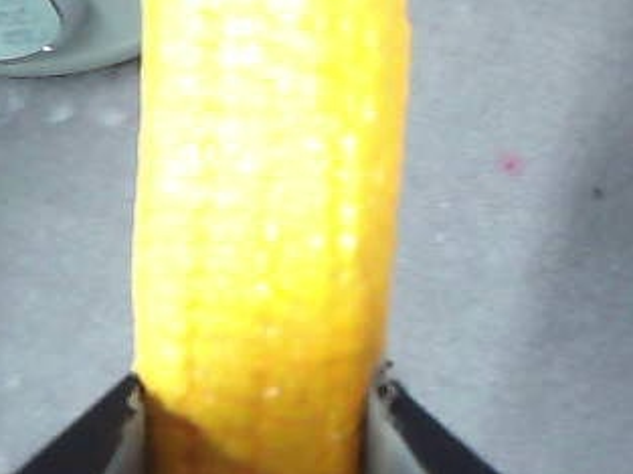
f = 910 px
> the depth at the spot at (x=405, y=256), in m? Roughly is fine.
0.38 m
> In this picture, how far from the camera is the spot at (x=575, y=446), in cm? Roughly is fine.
35 cm
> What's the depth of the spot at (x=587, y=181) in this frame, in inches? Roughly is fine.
15 in
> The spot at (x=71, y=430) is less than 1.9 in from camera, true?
No
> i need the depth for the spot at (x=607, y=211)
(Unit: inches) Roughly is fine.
15 in
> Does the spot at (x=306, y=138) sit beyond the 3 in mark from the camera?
Yes
